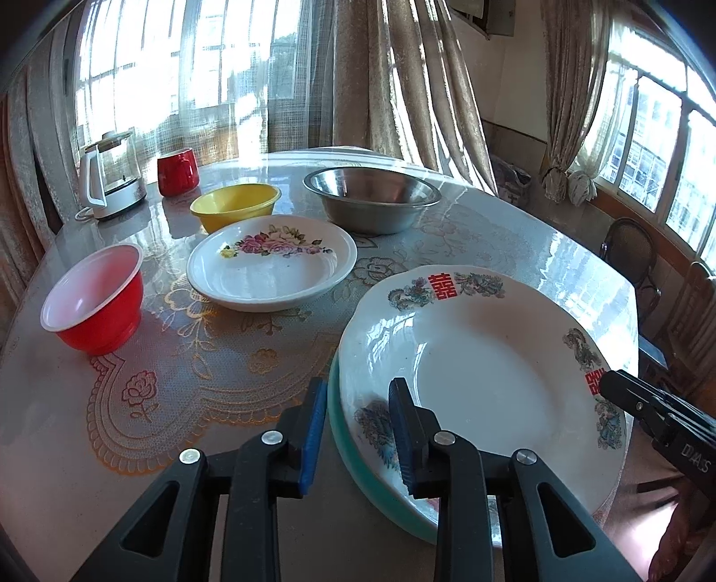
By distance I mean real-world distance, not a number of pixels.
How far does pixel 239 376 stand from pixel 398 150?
3.363 feet

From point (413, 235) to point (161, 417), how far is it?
1.053ft

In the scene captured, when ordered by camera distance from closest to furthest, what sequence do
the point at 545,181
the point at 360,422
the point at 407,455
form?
the point at 407,455 → the point at 360,422 → the point at 545,181

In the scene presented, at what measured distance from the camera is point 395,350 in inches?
6.19

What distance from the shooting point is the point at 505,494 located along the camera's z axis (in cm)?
6.0

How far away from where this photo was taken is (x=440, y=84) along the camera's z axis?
2.786 feet

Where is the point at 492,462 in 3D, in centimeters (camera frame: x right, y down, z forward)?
(4.2, 4.6, 6.9)

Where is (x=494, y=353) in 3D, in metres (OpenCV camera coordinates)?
(0.099, 0.029, 0.179)

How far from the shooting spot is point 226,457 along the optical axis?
6.9 cm

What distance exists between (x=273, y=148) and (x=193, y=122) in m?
0.355

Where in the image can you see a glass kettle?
[112,175]

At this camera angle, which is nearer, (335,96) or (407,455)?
(407,455)

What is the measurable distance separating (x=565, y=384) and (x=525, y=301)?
73mm

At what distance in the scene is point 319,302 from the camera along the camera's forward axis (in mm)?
223

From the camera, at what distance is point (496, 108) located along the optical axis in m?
1.605

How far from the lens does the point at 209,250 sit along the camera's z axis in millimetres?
234

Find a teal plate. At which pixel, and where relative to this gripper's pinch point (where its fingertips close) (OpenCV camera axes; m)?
(349,452), offset (-0.002, 0.023, -0.026)

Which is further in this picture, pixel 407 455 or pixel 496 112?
pixel 496 112

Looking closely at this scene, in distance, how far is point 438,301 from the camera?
18.8 cm
